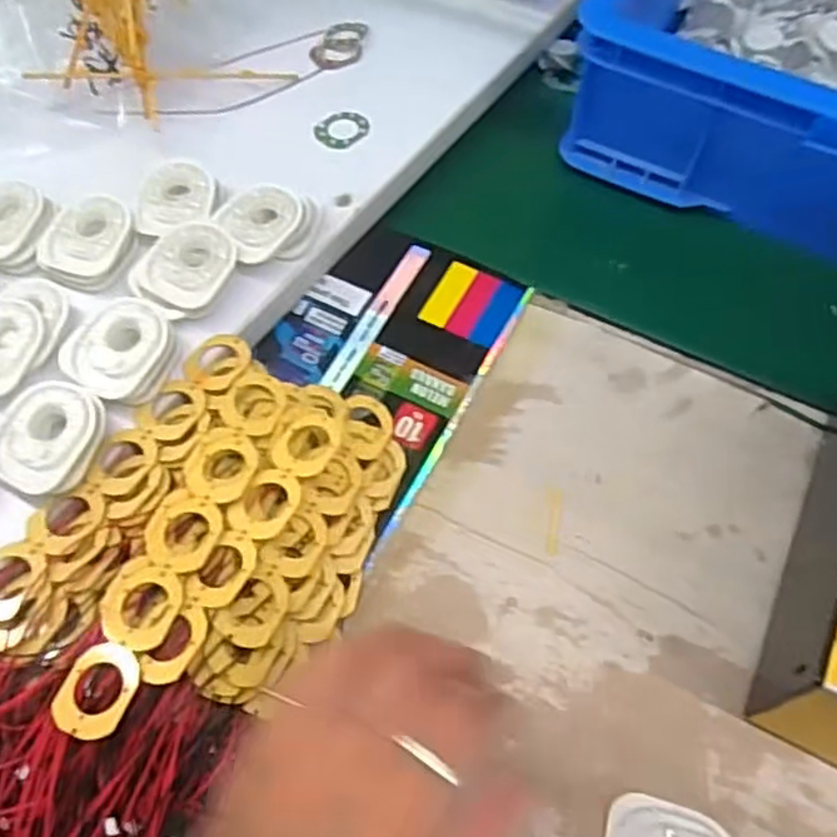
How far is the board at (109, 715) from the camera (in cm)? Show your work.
Edges: (123, 645), (71, 736)
Actual size ≈ 4.5 cm
Size in the image = √((123 − 71)² + (736 − 645)²) = 105 px
Focal length ≈ 770 px
Depth = focal length × actual size ÷ size in the image = 770 × 4.5 ÷ 105 = 33.0 cm
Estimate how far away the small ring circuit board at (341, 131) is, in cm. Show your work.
Edges: (313, 131), (370, 130)
Actual size ≈ 4.1 cm
Size in the image = √((370 − 313)² + (131 − 130)²) = 57 px
Depth = focal length × actual size ÷ size in the image = 770 × 4.1 ÷ 57 = 55.4 cm
